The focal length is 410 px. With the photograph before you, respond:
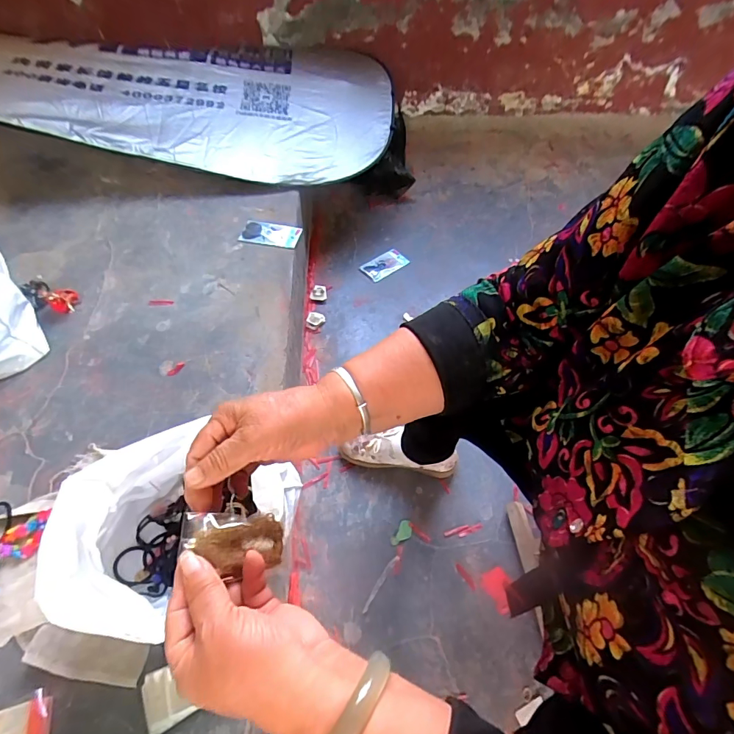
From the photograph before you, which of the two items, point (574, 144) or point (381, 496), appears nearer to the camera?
point (381, 496)

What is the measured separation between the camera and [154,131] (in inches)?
44.15

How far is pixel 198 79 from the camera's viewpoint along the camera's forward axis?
4.168ft

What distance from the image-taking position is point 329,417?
0.324 m

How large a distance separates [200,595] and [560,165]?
69.63 inches

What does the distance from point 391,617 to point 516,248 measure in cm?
104.5

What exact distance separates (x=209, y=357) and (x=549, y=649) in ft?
2.199

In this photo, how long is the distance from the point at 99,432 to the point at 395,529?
545 mm

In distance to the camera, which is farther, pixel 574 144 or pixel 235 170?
pixel 574 144

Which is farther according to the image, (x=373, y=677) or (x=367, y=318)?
(x=367, y=318)

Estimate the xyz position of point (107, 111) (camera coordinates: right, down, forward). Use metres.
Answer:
(-0.716, -0.704, 1.135)

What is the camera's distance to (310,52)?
4.660 ft

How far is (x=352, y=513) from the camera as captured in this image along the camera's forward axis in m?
0.799

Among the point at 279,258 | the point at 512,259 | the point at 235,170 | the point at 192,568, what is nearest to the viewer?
the point at 192,568

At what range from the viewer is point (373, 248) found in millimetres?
1252

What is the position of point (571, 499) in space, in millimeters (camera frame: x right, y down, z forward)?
(144, 94, 291)

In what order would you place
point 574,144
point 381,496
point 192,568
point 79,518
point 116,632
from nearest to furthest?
point 192,568
point 116,632
point 79,518
point 381,496
point 574,144

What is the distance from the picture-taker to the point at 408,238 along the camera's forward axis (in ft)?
4.205

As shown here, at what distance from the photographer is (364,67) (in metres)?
1.438

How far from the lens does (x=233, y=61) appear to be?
1293mm

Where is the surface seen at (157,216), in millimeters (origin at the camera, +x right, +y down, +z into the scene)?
(-521, -375, 1026)

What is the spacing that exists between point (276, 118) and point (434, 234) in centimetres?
57.8

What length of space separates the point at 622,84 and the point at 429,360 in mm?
1966
